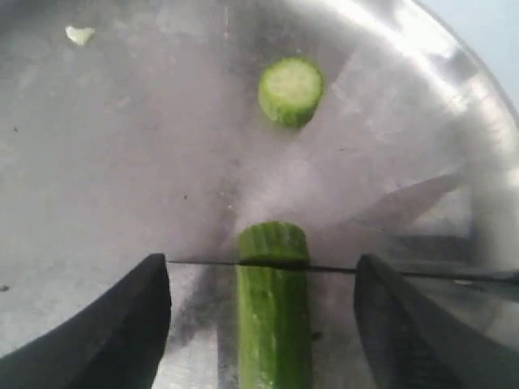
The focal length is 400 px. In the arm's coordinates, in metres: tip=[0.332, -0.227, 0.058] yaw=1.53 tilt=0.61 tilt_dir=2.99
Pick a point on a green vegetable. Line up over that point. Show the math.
Green vegetable: pixel (275, 315)
Where the gripper would land: (260, 282)
Offset right in the picture ≈ 0.004 m
Offset up in the picture ≈ -0.010 m
Picture right, in the arm's axes = (cos(yaw), sin(yaw)) = (cos(1.53), sin(1.53)) = (0.041, 0.999)
Picture up, in the arm's axes = (-sin(yaw), cos(yaw)) = (-0.999, 0.041)
Move = offset right × picture right + offset up × picture up = 0.004 × (0.041, 0.999) + (-0.010) × (-0.999, 0.041) = (0.010, 0.004) m
New position = tip + move = (0.332, -0.227) + (0.010, 0.004) = (0.342, -0.223) m
Length of the move = √(0.010² + 0.004²) = 0.011 m
Lined up before moving (within 0.02 m)? 0.011 < 0.02, so yes
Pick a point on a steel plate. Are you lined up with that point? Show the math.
Steel plate: pixel (121, 162)
Where the gripper would land: (260, 282)
Offset right in the picture ≈ -0.055 m
Offset up in the picture ≈ 0.047 m
Picture right, in the arm's axes = (cos(yaw), sin(yaw)) = (cos(1.53), sin(1.53)) = (0.041, 0.999)
Picture up, in the arm's axes = (-sin(yaw), cos(yaw)) = (-0.999, 0.041)
Move = offset right × picture right + offset up × picture up = -0.055 × (0.041, 0.999) + 0.047 × (-0.999, 0.041) = (-0.049, -0.053) m
New position = tip + move = (0.332, -0.227) + (-0.049, -0.053) = (0.283, -0.280) m
Length of the move = √((-0.049)² + (-0.053)²) = 0.072 m
Lined up (within 0.02 m)? 0.072 ≥ 0.02, so no
